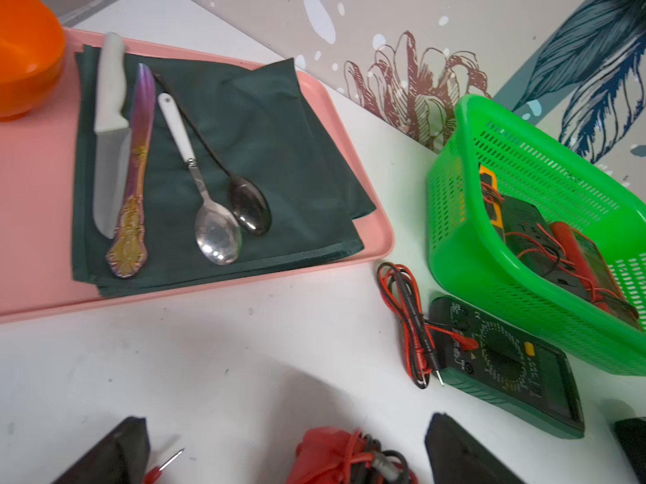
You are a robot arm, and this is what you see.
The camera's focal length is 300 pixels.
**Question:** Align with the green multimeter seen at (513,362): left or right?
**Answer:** Right.

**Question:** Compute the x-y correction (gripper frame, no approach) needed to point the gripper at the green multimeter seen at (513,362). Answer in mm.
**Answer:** Right by 218 millimeters, then down by 126 millimeters.

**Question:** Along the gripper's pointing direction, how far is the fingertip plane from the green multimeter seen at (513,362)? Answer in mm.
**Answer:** Approximately 152 millimeters.

